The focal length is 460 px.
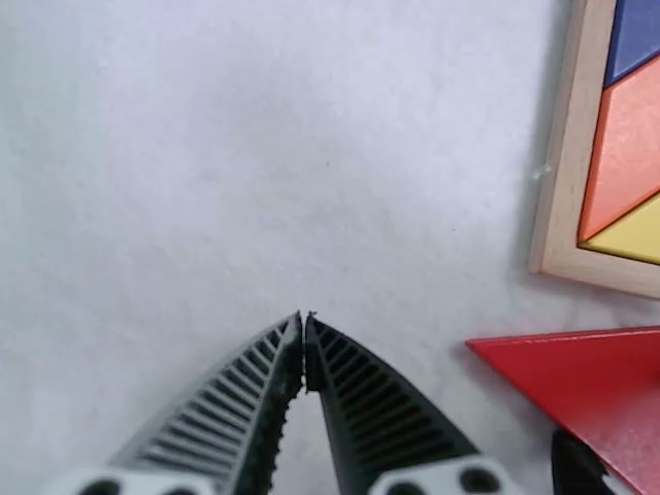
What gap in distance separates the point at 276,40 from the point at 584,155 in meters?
0.11

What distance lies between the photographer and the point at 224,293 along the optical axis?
5.71 inches

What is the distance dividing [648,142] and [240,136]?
133mm

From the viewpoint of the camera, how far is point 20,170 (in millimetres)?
144

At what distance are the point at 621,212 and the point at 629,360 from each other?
0.155ft

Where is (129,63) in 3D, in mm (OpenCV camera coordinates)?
(-63, -59, 148)

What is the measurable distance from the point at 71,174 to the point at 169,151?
1.21 inches

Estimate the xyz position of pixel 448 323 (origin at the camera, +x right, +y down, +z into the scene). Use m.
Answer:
(0.037, 0.023, 0.148)

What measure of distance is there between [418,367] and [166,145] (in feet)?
0.35

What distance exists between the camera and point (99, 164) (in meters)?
0.15

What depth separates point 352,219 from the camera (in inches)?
5.82

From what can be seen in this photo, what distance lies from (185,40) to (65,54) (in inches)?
1.48

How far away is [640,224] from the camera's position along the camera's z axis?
0.15m

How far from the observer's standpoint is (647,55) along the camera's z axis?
153mm

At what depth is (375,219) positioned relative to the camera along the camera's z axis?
0.486 ft

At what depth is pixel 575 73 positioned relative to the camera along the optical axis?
15.2 cm

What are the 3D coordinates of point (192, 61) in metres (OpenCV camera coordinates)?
(-0.044, -0.060, 0.149)

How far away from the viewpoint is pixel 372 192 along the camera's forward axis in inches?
5.85
